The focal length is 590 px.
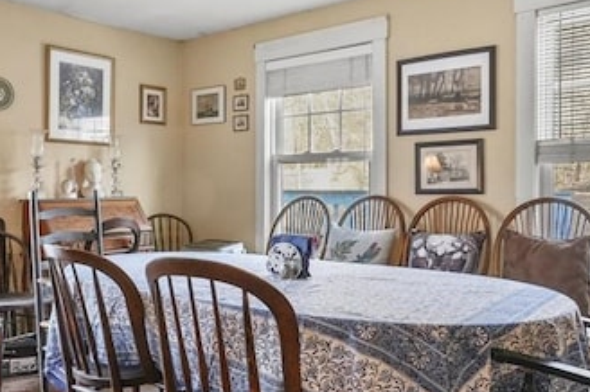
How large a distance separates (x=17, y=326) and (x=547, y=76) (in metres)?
3.43

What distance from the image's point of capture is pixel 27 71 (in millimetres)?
3736

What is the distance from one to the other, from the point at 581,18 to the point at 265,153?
2136 millimetres

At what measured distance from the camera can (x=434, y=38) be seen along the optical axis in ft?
11.8

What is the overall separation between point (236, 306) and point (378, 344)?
0.43m

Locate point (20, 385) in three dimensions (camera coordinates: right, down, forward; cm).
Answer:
(-158, 109, 322)

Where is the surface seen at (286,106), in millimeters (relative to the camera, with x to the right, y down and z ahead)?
(-76, -661, 4360)

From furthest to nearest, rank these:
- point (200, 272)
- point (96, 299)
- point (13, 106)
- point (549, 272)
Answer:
point (13, 106)
point (549, 272)
point (96, 299)
point (200, 272)

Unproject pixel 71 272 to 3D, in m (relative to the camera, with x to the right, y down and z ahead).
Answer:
(-0.79, 0.27, 1.99)

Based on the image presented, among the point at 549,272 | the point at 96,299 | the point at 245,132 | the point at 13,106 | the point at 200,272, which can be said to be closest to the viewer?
the point at 200,272

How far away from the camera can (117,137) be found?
4277mm

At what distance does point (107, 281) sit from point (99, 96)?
243 centimetres

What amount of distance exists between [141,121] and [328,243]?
1906 mm

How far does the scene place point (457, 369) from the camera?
1.51 m

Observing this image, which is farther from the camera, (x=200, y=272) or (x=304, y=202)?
(x=304, y=202)

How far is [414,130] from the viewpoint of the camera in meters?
3.69

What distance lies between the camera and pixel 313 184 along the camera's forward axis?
4.24 m

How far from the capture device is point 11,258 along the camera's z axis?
3.58 metres

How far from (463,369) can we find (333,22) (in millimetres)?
2981

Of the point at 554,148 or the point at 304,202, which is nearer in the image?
the point at 554,148

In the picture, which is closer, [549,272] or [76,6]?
[549,272]

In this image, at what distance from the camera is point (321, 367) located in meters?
1.62

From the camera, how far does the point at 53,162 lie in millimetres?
3876
